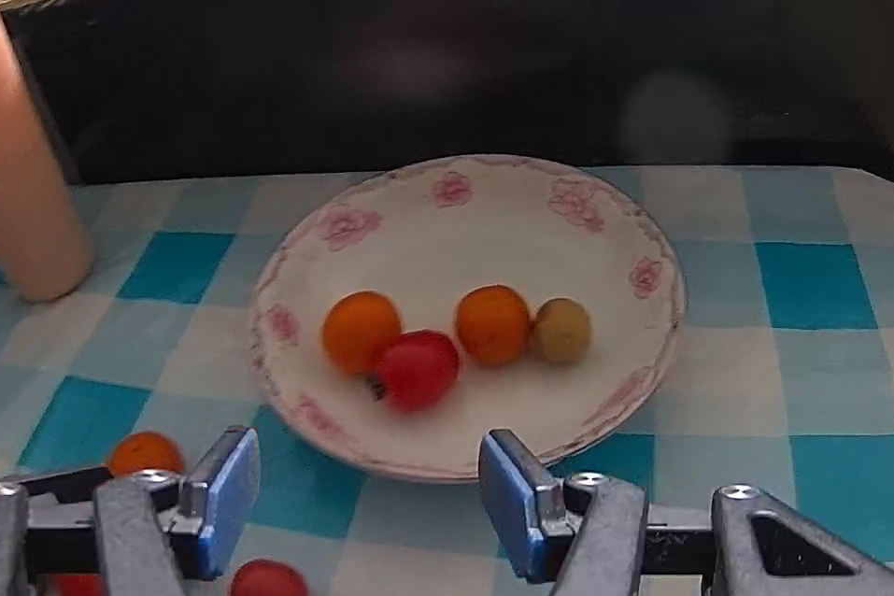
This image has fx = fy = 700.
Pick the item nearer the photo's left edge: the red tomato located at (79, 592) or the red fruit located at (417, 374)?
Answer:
The red tomato
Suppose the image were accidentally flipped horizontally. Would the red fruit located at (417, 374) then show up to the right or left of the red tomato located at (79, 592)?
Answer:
Left
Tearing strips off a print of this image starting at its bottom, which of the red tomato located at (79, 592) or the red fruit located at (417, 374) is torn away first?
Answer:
The red tomato
